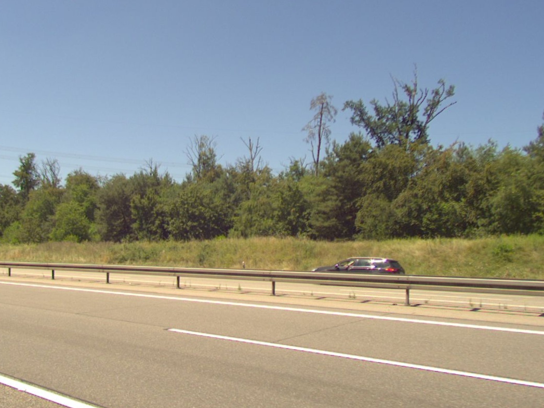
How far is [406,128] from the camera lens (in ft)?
230

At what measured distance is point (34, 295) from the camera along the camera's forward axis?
558 inches

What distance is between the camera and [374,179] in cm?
5521

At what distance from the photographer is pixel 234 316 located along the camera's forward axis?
10429 mm

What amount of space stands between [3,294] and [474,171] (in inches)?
1733

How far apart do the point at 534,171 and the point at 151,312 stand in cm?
4620

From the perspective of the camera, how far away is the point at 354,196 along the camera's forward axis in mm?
57247

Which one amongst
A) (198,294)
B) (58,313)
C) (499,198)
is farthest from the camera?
(499,198)

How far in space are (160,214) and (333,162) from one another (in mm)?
24570

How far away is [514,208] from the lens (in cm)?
4827

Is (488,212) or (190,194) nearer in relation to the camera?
(488,212)

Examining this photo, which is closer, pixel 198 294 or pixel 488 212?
pixel 198 294

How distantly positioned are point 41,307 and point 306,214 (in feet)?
158

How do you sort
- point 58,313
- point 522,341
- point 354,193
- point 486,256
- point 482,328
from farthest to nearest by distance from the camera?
1. point 354,193
2. point 486,256
3. point 58,313
4. point 482,328
5. point 522,341

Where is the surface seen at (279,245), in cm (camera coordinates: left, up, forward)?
(-50, -337, 4413)

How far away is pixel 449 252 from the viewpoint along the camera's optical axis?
36408mm

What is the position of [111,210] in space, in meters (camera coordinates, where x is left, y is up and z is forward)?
(23.77, -0.77, 74.64)

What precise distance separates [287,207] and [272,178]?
4.96m

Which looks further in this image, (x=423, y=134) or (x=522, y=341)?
(x=423, y=134)

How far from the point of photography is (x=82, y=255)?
55.4 metres

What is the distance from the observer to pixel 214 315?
1057 centimetres

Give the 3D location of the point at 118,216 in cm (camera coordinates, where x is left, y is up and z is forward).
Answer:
(2323, -173, 7619)

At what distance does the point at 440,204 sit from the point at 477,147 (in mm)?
19533
